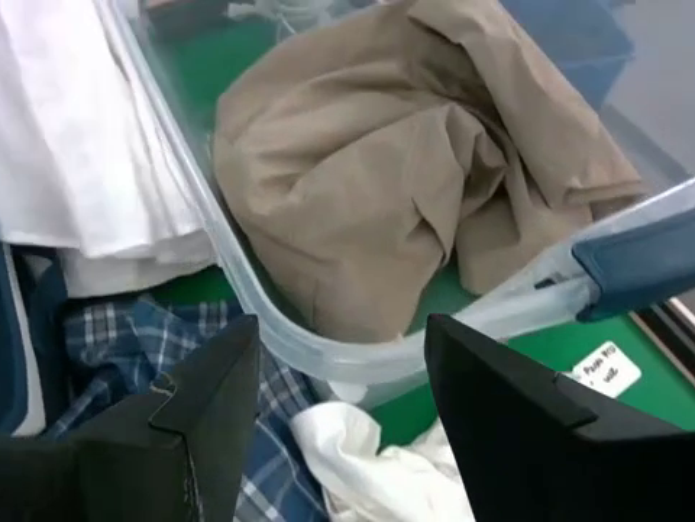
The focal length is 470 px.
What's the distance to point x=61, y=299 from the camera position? Approx. 34.1 cm
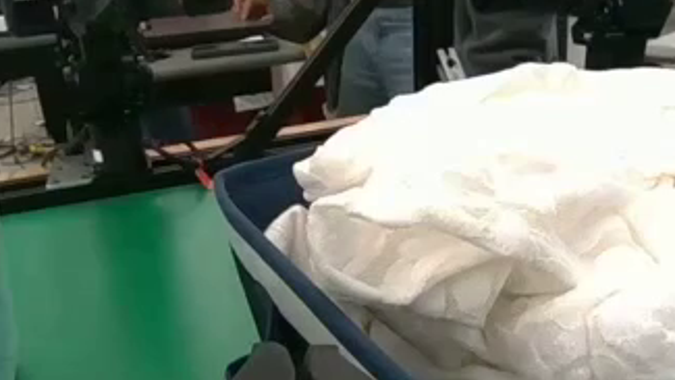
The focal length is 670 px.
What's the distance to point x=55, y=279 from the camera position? Approx. 54.3 cm
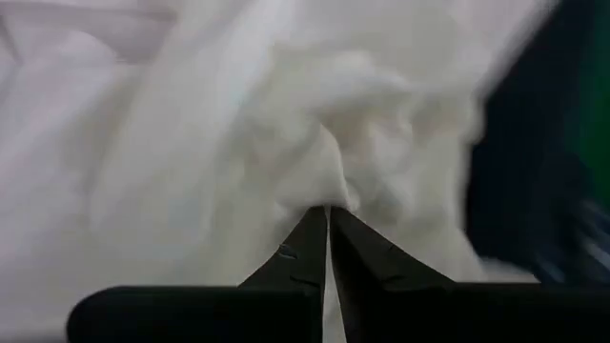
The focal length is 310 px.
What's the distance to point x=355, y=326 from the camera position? Approx. 7.6 cm
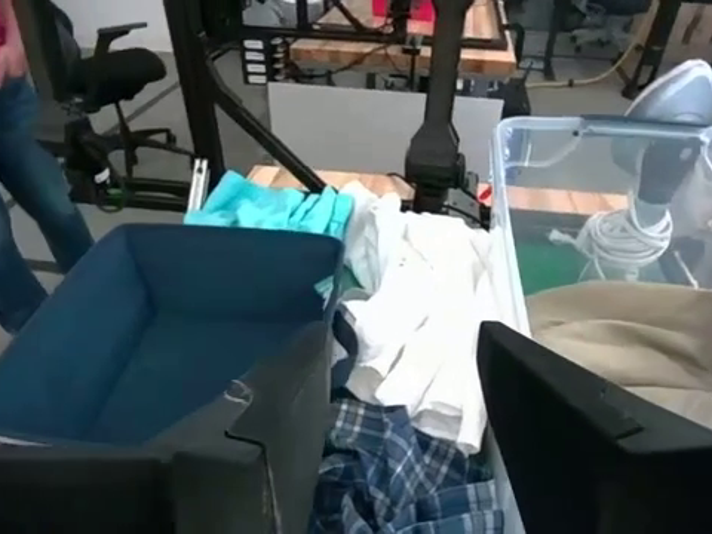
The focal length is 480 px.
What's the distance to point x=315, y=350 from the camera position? Approx. 8.8 cm
